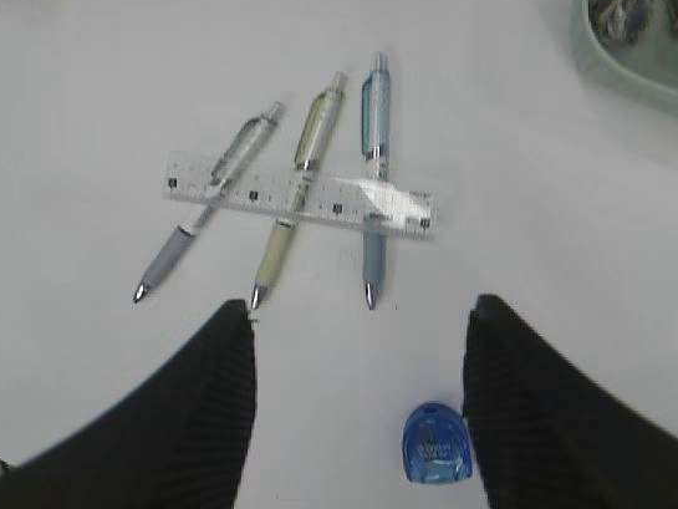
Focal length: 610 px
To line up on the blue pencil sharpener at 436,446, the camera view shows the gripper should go down.
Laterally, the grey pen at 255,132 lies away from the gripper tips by 5.5 cm left.
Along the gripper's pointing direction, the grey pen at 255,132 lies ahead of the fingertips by 24.2 cm.
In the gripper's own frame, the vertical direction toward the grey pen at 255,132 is down.
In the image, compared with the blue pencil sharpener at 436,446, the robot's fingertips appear higher.
